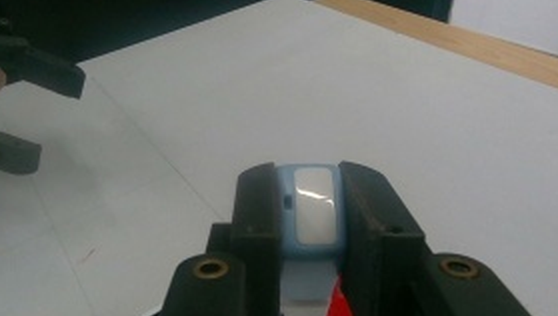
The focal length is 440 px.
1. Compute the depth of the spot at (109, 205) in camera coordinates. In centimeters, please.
29.8 centimeters
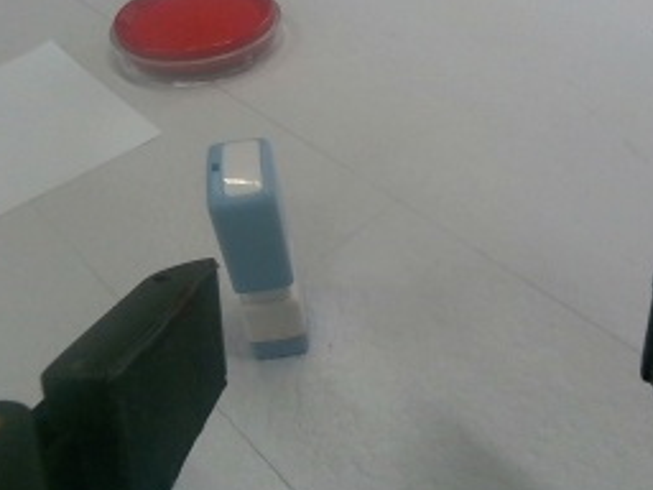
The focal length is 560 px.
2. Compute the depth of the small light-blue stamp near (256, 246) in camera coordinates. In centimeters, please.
12.6 centimeters
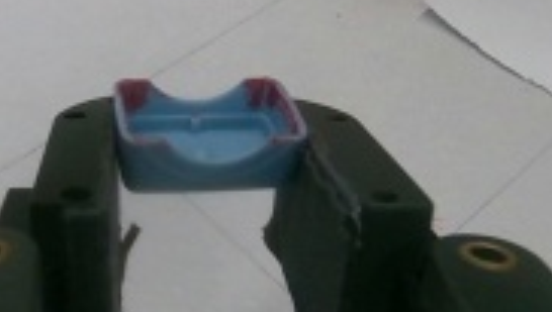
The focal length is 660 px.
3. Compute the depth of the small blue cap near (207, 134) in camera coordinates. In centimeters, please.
8.5 centimeters
